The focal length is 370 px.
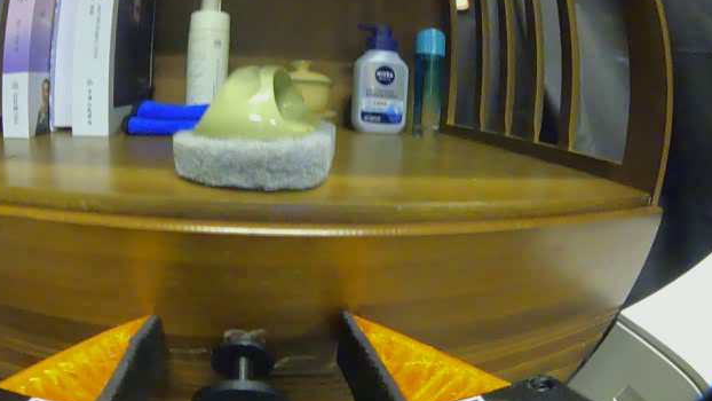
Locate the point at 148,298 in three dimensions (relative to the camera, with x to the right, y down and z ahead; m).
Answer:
(-0.075, 0.044, 0.121)

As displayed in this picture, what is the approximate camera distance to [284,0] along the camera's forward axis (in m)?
0.409

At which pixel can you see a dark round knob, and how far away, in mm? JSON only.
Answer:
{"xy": [240, 388], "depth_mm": 103}

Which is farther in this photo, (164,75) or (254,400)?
(164,75)

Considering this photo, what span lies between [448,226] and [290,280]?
0.217 ft

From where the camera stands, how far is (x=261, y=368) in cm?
13.0

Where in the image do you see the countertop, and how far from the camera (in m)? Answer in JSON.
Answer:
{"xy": [430, 188], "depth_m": 0.176}

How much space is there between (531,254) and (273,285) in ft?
0.395

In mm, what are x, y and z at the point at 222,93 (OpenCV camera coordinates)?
(-58, -55, 154)

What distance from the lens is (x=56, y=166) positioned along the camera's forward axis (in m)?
0.141

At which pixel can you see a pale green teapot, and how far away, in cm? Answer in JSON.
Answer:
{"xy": [259, 104], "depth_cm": 15.1}

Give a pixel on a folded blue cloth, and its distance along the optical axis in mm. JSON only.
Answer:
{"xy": [163, 112], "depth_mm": 265}

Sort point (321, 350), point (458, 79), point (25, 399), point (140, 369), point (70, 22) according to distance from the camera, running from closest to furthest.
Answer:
point (25, 399) → point (140, 369) → point (321, 350) → point (70, 22) → point (458, 79)

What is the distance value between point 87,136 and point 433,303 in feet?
0.903

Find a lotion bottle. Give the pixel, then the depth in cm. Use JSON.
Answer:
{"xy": [379, 85], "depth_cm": 38.8}

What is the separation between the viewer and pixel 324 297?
0.457ft

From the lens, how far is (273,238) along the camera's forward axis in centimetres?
12.6

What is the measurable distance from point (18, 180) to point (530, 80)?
41.2cm

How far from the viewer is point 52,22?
0.206 m

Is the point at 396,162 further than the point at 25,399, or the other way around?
the point at 396,162

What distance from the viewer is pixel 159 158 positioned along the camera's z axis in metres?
0.182

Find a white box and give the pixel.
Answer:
[693,314]

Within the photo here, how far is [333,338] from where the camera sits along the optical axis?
5.81 inches
